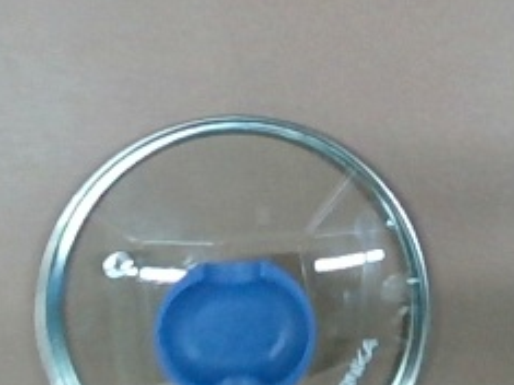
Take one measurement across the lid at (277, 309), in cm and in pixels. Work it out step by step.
Real size ≈ 17.4 cm
Endpoints: (38, 309), (427, 309)
Apparent size = 427 - 38 = 389 px
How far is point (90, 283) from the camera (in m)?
0.377
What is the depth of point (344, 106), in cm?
38.4
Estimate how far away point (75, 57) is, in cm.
37.9
